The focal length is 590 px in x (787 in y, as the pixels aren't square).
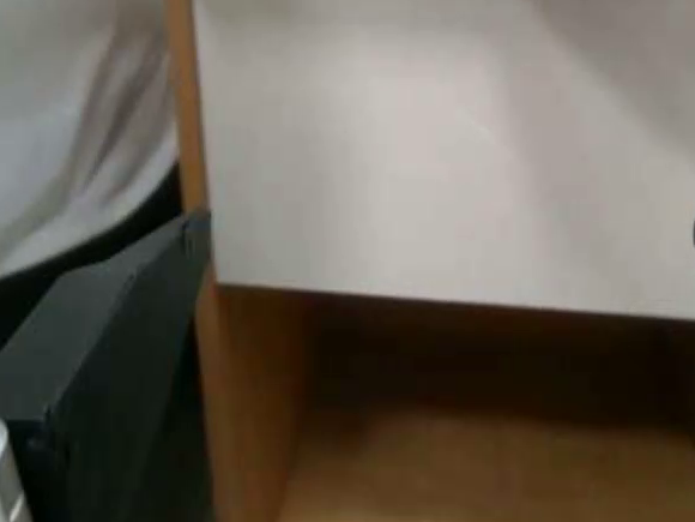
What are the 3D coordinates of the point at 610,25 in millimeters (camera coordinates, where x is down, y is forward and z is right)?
(-74, 234, 111)

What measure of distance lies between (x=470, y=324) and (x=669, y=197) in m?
0.40

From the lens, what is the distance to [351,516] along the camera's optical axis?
48.5cm

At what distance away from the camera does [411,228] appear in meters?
0.29

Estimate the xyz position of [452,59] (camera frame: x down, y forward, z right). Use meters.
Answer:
(-0.066, 0.251, 0.046)

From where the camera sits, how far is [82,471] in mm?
82

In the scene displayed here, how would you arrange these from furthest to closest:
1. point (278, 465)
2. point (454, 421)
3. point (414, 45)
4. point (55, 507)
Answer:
point (454, 421) > point (278, 465) > point (414, 45) > point (55, 507)

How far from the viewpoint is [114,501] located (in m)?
0.09

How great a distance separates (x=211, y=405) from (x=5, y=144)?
149mm

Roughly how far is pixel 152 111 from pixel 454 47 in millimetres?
221

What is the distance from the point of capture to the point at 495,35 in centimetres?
24.4

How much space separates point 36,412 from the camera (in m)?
0.08

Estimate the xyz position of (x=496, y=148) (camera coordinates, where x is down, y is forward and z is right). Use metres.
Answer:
(-0.039, 0.264, 0.069)

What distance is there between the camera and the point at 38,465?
0.252ft

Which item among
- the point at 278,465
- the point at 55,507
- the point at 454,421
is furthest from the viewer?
the point at 454,421

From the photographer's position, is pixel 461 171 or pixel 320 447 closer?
pixel 461 171

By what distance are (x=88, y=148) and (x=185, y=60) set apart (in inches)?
3.30

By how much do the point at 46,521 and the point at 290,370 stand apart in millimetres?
418

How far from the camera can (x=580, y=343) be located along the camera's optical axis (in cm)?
62.3

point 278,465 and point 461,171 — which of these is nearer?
point 461,171

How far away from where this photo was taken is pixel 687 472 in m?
0.50

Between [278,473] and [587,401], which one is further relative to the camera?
[587,401]

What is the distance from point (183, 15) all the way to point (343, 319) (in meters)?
0.42
